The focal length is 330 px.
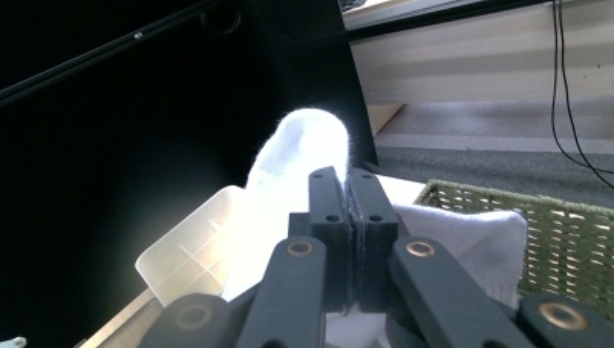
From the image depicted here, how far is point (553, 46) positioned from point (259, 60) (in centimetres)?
117.3

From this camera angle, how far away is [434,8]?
997 mm

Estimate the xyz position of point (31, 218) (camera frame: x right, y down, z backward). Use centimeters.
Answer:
(-90.9, 14.6, -109.7)

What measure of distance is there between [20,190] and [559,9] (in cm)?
183.2

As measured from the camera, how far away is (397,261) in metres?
0.068

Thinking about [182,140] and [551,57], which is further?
[182,140]

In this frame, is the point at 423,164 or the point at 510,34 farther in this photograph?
the point at 423,164

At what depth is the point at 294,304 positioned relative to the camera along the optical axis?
0.054 metres

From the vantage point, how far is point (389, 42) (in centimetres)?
152.8

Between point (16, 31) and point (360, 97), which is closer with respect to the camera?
point (16, 31)

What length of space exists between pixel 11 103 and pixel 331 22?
1088 millimetres

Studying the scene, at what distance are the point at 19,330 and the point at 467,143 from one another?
1935 mm

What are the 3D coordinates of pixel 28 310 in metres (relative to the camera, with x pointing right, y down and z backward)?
(-0.941, 0.460, -1.126)

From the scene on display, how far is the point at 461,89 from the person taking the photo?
1.439 m

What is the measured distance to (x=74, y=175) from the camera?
115.7 centimetres

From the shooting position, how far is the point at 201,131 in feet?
4.760

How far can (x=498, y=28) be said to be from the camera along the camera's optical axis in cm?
120.3
